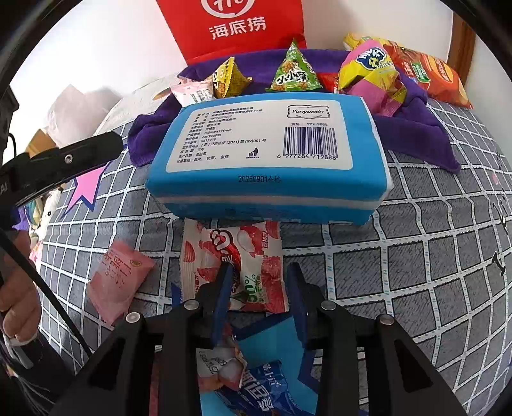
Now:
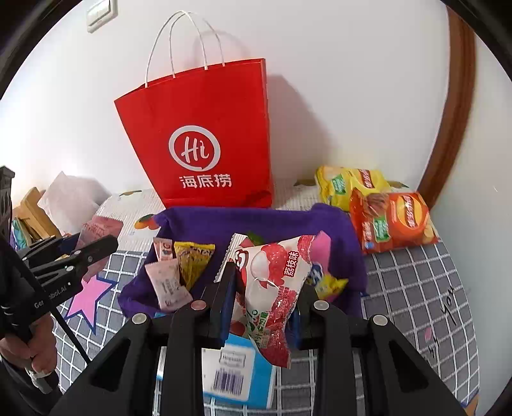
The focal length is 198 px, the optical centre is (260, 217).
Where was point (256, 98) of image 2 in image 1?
out of view
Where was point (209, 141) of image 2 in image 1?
out of view
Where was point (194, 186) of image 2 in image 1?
[225, 34]
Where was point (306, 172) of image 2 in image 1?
[333, 45]
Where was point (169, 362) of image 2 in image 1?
on the gripper
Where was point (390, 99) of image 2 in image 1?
out of view
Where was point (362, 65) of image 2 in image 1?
out of view
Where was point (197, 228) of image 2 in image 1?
hidden
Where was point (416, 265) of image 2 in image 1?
[461, 118]
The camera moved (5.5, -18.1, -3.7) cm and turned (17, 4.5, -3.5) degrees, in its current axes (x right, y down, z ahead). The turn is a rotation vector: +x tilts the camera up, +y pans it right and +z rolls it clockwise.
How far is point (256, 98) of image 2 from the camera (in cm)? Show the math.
Same point in image 1: out of view, so can't triangulate
Estimated depth: about 22.1 cm
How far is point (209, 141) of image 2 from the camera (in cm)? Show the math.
Same point in image 1: out of view, so can't triangulate
Estimated depth: about 26.7 cm
